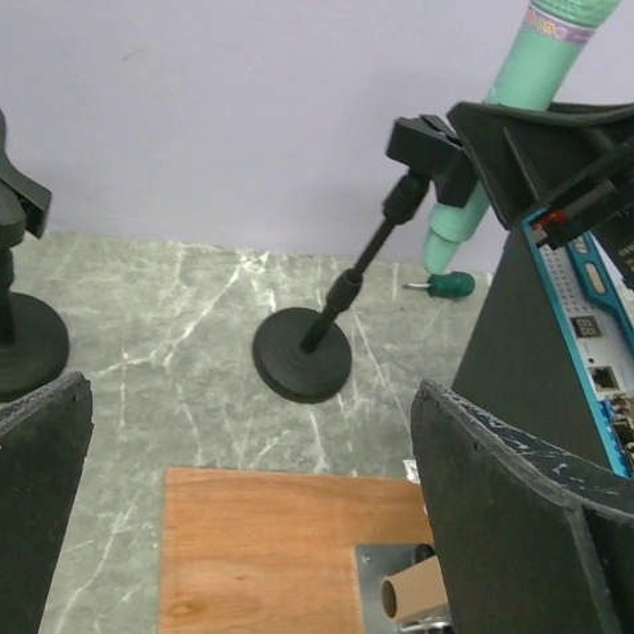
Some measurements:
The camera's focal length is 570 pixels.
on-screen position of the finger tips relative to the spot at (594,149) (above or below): Below
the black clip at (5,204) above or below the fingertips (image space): Above
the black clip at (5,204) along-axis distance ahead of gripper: 18.1 centimeters
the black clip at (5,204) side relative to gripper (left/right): Left
